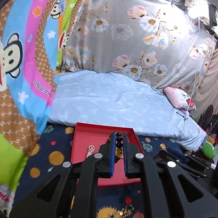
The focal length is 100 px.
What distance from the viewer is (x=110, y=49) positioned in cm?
93.2

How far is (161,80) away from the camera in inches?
44.06

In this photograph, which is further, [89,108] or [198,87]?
[198,87]

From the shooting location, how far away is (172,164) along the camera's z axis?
0.186ft

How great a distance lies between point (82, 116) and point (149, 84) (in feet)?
3.345

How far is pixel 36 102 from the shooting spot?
360 mm

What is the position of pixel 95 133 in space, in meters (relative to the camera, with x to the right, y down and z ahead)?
(-0.059, 0.103, 0.421)

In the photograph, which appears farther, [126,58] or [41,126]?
[126,58]

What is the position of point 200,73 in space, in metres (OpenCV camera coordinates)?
(1.114, -0.451, 0.843)

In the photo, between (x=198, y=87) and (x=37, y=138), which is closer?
(x=37, y=138)

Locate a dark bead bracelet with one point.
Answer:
[119, 138]

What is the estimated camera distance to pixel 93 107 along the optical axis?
20.84 inches

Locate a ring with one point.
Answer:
(132,208)

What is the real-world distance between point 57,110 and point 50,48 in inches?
17.23

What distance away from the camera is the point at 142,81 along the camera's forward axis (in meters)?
1.170

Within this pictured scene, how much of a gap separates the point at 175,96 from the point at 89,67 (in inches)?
39.65

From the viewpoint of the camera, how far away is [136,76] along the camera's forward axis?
3.710 feet

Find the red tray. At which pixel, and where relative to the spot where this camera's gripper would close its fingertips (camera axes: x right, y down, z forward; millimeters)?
(83, 133), offset (-117, 66, 273)

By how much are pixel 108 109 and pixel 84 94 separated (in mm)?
191

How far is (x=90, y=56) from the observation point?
38.60 inches
